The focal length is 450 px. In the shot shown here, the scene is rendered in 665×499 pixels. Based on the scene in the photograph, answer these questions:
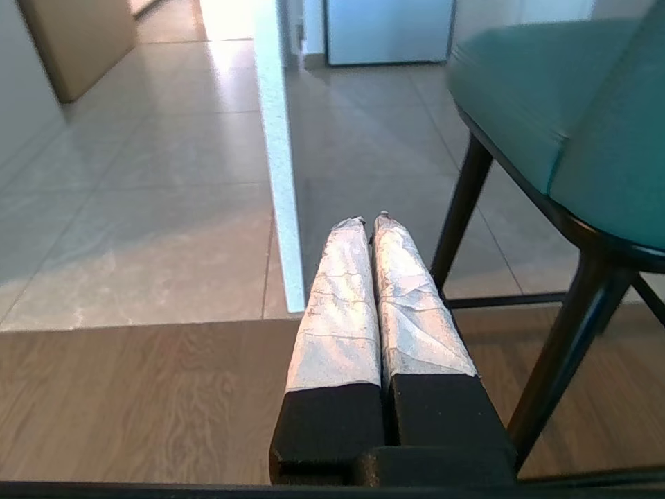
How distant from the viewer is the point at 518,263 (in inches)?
45.16

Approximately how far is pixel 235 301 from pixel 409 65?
5.878 feet

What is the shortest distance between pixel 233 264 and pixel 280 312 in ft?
0.708

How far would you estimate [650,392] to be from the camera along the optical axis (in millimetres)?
858

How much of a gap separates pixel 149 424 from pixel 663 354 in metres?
1.035

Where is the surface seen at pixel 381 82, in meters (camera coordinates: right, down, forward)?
(0.231, -0.798, 2.165)

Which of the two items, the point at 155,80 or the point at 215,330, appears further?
the point at 155,80

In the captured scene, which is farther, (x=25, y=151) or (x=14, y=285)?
(x=25, y=151)

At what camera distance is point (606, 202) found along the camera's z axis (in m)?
0.330

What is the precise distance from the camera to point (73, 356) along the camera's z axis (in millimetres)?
944

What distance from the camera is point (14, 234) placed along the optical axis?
1.285 metres

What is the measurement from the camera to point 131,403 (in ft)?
2.816

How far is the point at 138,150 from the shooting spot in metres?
1.697

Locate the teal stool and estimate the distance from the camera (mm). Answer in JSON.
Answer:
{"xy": [616, 125], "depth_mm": 301}

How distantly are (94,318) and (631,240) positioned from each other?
41.22 inches

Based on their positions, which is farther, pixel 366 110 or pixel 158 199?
pixel 366 110

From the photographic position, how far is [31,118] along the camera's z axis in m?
1.655

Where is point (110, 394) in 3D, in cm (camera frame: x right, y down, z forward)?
(-44.0, 28.6, 87.5)
